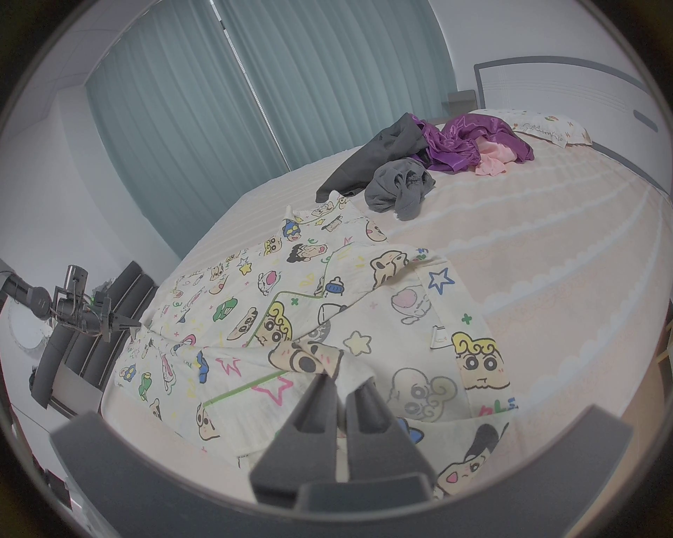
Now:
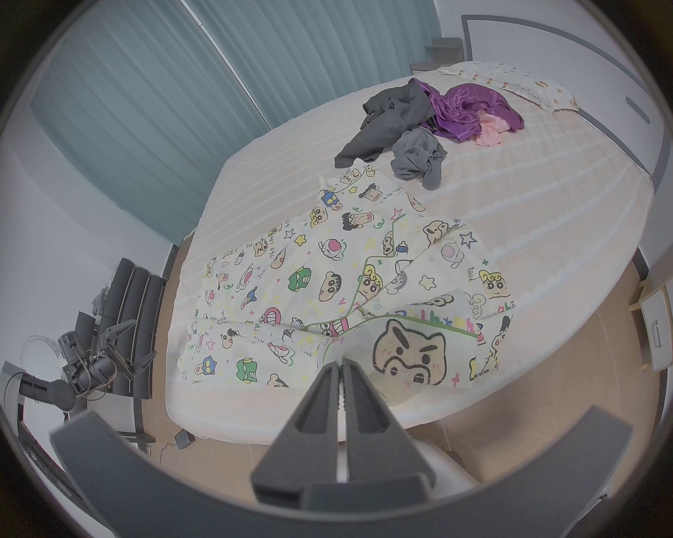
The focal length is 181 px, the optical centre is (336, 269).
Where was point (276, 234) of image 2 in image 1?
[232, 260]
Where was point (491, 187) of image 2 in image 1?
[489, 215]
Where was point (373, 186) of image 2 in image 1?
[339, 217]
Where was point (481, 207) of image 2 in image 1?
[472, 237]
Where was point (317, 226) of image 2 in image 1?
[267, 256]
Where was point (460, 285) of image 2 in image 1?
[412, 355]
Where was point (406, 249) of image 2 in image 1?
[341, 289]
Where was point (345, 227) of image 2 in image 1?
[289, 259]
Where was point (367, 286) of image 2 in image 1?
[269, 331]
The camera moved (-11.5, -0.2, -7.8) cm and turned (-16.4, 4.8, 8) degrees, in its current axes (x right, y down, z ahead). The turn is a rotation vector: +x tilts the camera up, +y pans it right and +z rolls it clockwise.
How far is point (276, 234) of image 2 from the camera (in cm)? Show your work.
Same point in image 1: (232, 260)
Lens distortion: too large to triangulate
Depth by eye ≈ 38.7 cm
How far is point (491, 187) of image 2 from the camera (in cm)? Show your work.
Same point in image 1: (489, 215)
Lens distortion: too large to triangulate
Depth by eye ≈ 25.7 cm
